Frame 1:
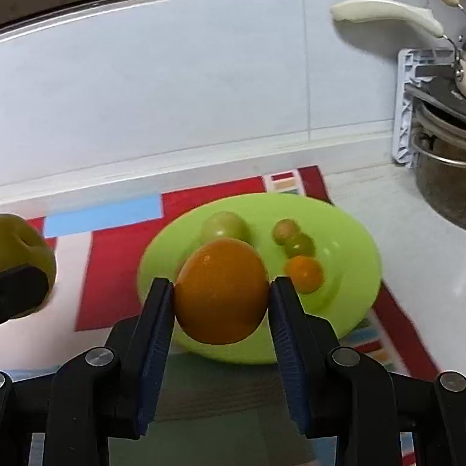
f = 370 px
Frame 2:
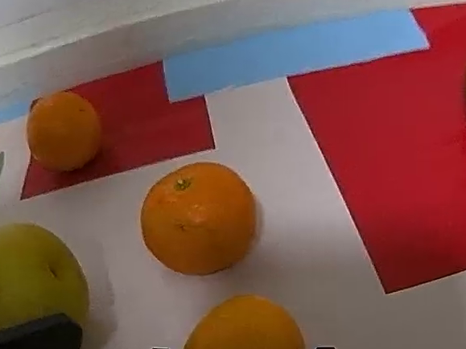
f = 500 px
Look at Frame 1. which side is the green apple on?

left

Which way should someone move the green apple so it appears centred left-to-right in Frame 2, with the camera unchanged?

right

